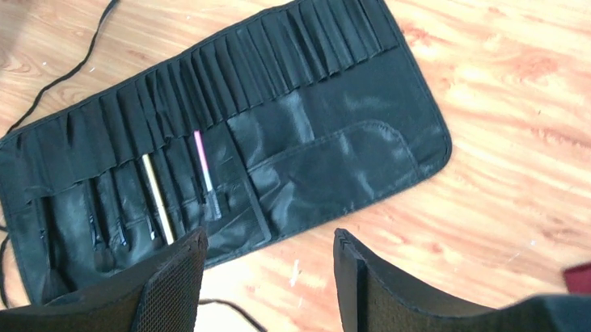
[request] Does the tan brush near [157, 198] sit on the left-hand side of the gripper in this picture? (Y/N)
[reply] Y.
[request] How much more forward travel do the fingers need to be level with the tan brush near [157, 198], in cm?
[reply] 14.9 cm or so.
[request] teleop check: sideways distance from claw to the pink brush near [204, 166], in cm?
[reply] Roughly 7.8 cm to the left.
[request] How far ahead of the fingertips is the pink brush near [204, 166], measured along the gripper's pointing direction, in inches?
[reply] About 6.7 in along the axis.
